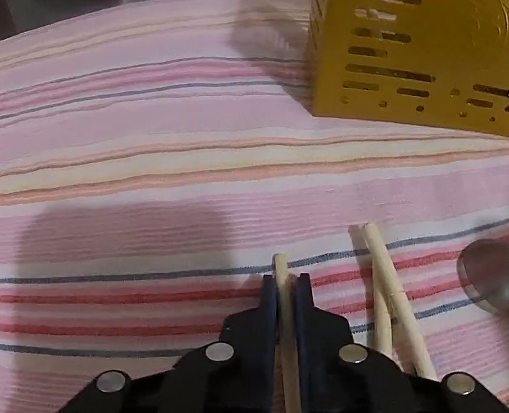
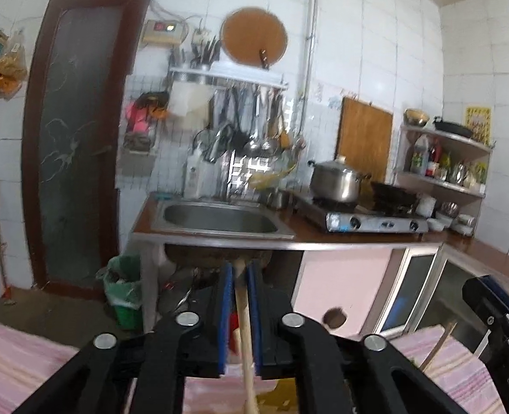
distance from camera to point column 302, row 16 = 126.4 cm
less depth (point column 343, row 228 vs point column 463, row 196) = Point column 343, row 228
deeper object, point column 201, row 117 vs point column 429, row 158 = Point column 429, row 158
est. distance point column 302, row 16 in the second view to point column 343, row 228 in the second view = 123.2 cm
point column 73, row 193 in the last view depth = 122.7 cm
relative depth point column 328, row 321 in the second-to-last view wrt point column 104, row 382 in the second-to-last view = 2.4 cm
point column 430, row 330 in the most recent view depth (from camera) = 45.2 cm
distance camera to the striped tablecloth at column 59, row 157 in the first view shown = 16.5 cm
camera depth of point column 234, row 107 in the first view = 18.5 cm
